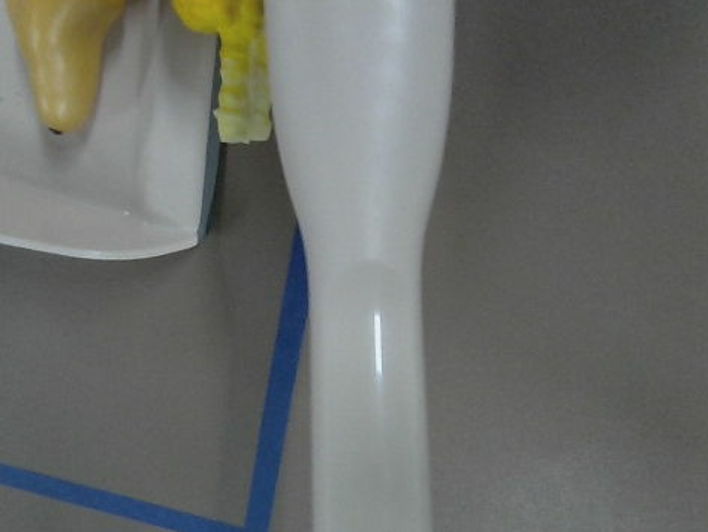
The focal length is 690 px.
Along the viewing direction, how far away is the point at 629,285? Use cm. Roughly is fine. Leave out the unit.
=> 24
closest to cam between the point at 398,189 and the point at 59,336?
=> point at 398,189
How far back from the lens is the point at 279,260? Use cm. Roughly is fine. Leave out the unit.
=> 25
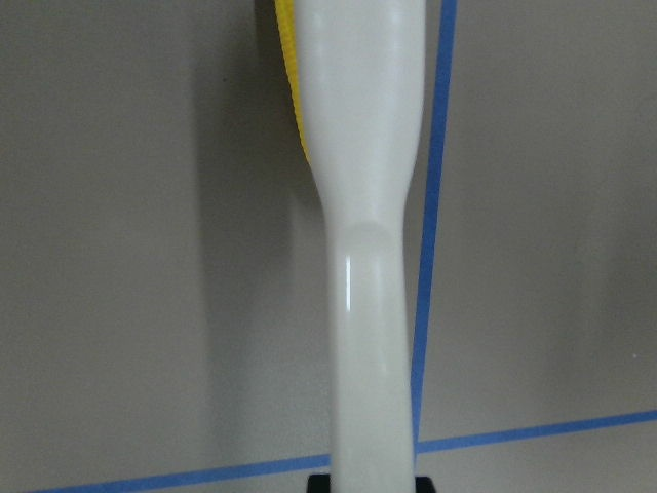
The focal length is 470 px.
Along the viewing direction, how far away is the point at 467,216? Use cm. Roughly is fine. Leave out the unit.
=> 32
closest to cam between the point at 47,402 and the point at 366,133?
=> point at 366,133
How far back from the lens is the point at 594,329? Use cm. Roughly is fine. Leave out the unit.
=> 37
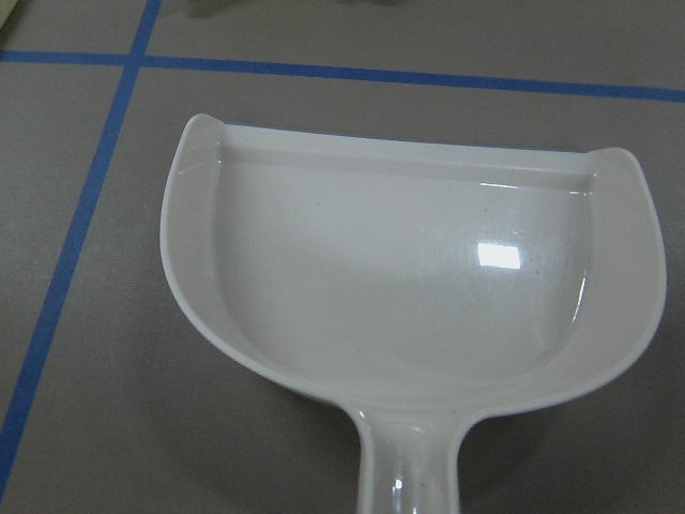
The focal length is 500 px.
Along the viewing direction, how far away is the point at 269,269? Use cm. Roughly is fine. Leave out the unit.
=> 26
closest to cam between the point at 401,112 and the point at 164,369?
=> point at 164,369
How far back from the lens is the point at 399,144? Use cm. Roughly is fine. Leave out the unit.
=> 29
